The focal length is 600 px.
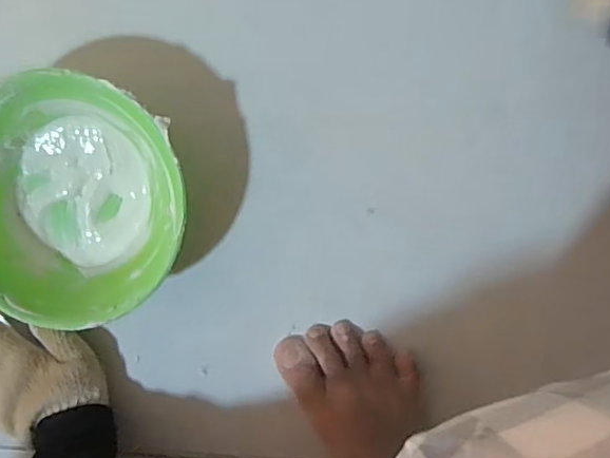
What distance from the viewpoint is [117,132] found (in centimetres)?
41.7

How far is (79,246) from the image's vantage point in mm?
442

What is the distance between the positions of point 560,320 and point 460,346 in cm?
7.2

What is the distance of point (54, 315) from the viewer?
0.395 m

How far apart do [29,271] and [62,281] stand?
0.028 meters

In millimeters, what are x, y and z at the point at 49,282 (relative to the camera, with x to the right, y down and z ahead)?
(-191, 39, 415)

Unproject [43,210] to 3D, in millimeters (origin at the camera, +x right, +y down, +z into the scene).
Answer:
(-204, -15, 438)

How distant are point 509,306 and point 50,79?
0.363 meters

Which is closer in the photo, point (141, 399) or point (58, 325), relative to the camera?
point (58, 325)

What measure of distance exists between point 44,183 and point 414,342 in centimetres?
30.8

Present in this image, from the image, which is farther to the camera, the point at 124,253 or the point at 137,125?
the point at 124,253

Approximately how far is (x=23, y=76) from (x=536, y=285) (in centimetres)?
38.9

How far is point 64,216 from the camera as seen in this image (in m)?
0.441

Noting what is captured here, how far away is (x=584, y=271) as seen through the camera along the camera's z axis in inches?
19.05

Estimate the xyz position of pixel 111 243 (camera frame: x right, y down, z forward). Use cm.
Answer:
(-15.1, 1.1, 44.3)

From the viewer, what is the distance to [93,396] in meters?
0.433

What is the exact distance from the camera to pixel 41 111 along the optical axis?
403 millimetres

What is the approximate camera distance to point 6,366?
0.416 m

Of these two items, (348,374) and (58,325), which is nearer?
(58,325)

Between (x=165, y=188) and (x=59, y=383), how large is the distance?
0.173 meters

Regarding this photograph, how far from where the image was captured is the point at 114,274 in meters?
0.420
